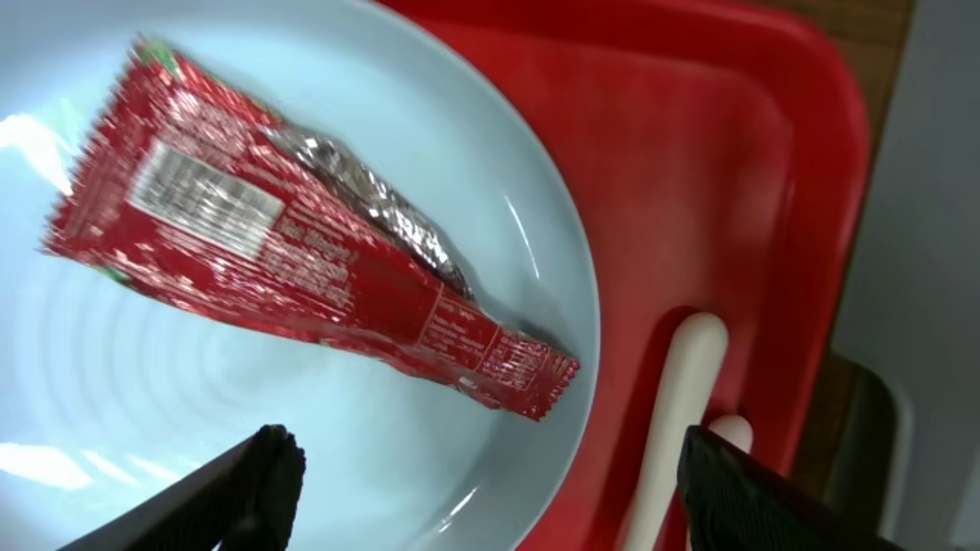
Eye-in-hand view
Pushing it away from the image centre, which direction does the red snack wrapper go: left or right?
Left
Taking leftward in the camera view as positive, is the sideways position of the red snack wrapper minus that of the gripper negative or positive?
Positive
